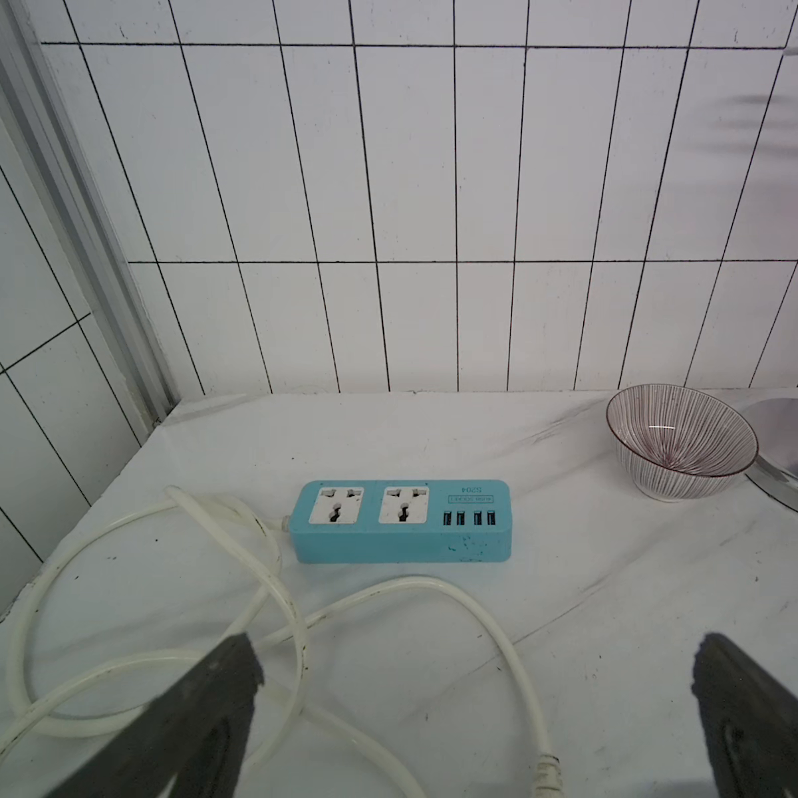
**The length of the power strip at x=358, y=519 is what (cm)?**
Probably 15.3 centimeters.

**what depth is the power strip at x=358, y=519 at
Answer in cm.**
Close to 30.9 centimeters.

